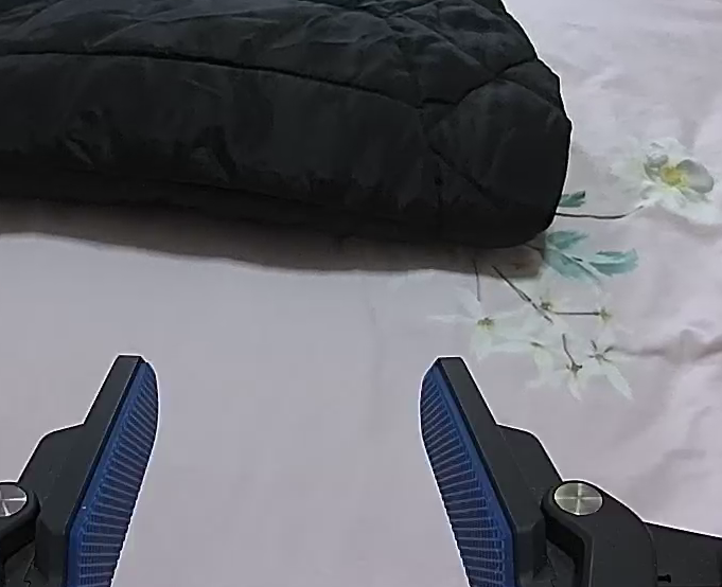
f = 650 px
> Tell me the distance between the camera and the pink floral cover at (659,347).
384 mm
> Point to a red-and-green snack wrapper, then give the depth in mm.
Red-and-green snack wrapper not visible
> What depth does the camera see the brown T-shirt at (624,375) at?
Can't see any brown T-shirt
